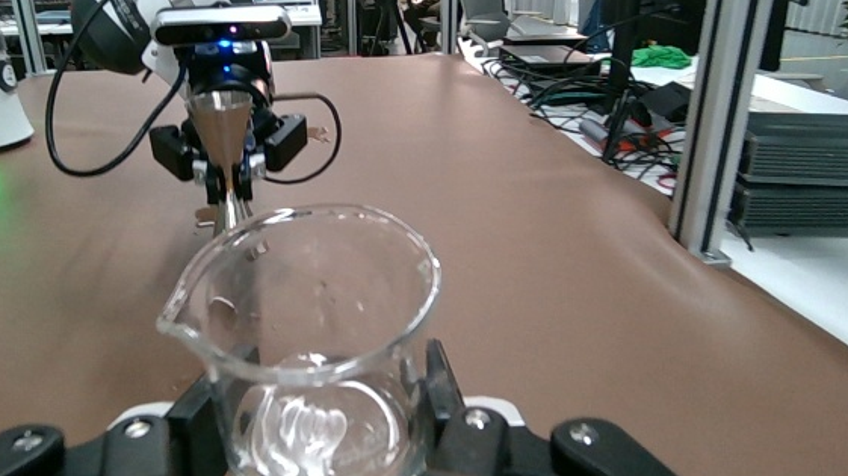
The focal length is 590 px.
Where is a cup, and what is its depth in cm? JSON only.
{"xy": [303, 309], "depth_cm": 14.5}
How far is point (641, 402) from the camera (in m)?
0.435
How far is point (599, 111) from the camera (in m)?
1.165
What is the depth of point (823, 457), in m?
0.387
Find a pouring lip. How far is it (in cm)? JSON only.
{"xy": [225, 363], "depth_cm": 11.1}
